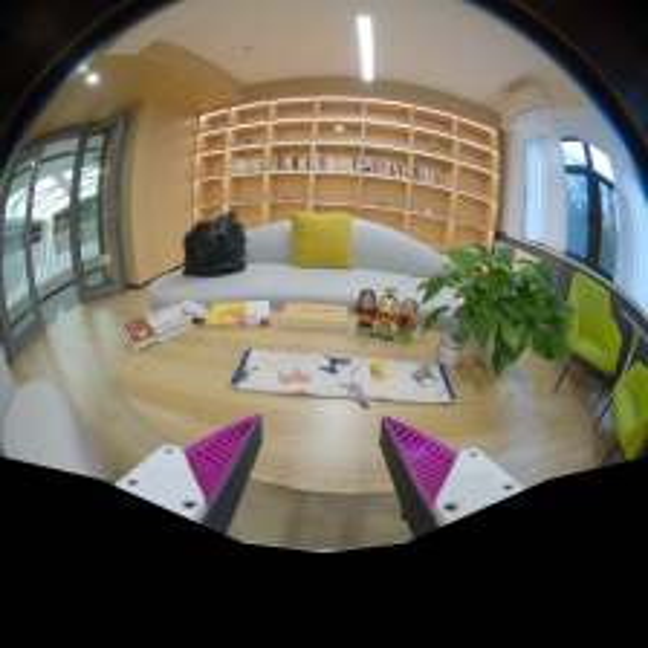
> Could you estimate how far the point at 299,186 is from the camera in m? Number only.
2.74
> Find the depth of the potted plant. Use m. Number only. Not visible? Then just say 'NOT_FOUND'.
0.47
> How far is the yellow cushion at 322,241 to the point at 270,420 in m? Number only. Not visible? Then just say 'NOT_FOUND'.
1.31
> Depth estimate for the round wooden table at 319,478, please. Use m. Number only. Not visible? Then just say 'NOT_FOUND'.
0.33
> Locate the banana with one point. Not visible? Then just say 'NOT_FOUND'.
NOT_FOUND
